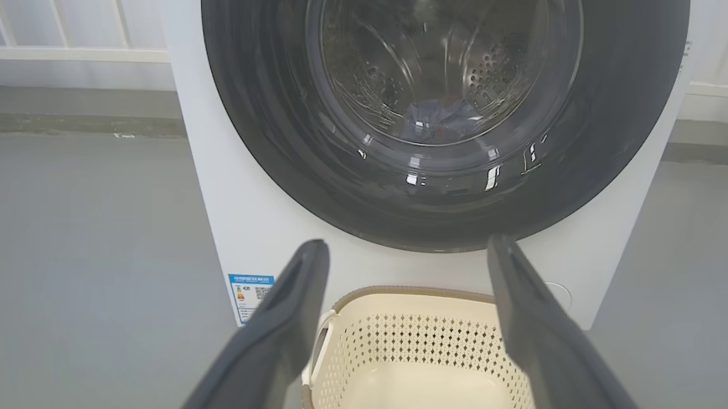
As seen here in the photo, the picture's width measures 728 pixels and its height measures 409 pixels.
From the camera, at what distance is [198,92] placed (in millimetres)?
467

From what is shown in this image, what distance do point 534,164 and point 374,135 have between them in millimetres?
195

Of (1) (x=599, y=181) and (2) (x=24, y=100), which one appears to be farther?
(2) (x=24, y=100)

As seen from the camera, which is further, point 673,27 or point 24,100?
point 24,100

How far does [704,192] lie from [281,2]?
1204mm

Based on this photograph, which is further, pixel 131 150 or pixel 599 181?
pixel 131 150

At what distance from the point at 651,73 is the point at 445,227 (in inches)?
10.80

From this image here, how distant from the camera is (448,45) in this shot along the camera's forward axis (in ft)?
1.48

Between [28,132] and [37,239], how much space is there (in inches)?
23.52

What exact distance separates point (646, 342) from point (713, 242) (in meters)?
0.42

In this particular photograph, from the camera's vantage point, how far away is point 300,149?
18.43 inches

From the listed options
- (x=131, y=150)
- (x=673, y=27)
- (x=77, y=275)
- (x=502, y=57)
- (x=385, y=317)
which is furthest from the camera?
(x=131, y=150)

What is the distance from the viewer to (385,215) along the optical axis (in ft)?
1.63

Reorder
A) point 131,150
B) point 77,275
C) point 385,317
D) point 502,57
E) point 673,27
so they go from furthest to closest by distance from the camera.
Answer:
point 131,150
point 77,275
point 385,317
point 502,57
point 673,27

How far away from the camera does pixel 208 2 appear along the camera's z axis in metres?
0.39

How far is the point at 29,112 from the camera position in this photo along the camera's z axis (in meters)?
1.22

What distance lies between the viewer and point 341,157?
0.48 meters

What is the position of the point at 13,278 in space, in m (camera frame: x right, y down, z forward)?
(-0.610, 0.128, 0.795)

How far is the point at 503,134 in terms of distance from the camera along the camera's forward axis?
485mm

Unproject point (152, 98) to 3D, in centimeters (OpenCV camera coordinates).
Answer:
(-62.5, -31.8, 128.6)

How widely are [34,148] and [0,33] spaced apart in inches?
14.44

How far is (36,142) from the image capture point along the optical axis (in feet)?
4.09

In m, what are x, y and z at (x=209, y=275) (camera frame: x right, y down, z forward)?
(-0.271, 0.126, 0.781)
